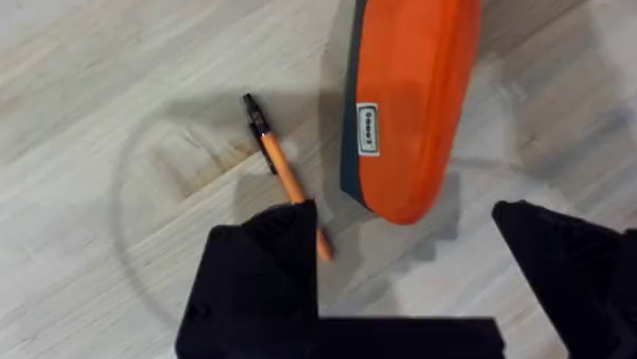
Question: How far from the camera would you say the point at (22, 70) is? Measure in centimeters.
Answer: 28.1 centimeters

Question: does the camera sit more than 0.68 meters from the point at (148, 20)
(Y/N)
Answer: N

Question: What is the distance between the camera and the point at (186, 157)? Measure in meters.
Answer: 0.299 meters

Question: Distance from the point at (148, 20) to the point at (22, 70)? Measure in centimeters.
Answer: 9.6 centimeters

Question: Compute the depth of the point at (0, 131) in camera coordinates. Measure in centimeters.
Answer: 28.1 centimeters

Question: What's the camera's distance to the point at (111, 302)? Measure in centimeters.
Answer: 29.8 centimeters

